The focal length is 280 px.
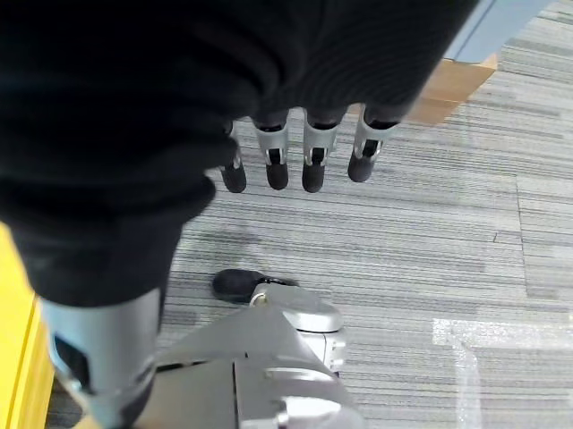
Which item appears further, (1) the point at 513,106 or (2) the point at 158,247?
(1) the point at 513,106

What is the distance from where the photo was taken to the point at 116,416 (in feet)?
0.247

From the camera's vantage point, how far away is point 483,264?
0.657m

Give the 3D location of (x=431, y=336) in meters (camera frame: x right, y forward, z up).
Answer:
(0.343, 0.614, -0.236)

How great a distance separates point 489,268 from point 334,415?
701 mm

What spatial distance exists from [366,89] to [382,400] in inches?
26.11

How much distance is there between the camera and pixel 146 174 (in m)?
0.049

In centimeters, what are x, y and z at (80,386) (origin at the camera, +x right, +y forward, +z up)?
(-4.2, 6.2, -3.5)

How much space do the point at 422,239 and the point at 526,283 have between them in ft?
0.870

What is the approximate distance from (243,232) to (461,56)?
1.763 feet

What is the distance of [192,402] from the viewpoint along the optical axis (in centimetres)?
13.1

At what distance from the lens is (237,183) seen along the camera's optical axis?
7.71 inches

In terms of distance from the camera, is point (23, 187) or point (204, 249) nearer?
point (23, 187)

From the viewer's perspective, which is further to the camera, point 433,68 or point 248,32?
point 433,68

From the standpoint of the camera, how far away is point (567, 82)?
29.19 inches

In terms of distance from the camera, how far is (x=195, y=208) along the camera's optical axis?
67 mm

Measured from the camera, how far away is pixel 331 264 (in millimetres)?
630

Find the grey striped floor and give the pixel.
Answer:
(430, 232)
